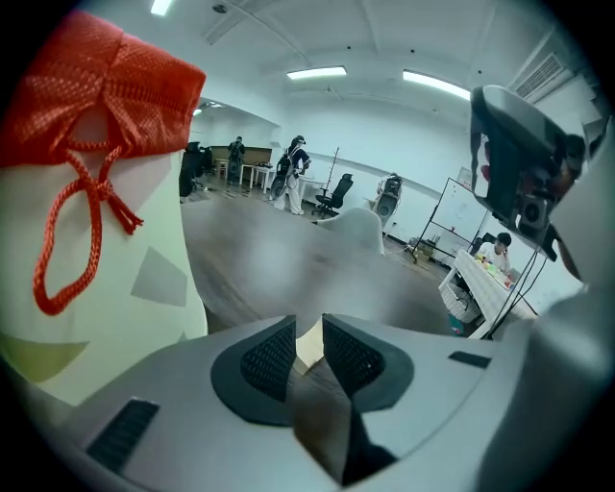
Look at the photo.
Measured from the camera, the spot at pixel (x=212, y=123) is 416.0 cm away.
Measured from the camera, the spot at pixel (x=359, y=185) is 338.1 cm away.
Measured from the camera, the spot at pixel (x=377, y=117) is 254.3 cm away.
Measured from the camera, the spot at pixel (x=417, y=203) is 281.9 cm away.
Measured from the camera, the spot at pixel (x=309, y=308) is 19.7 cm away.
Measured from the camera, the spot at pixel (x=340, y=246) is 40.1 cm away.
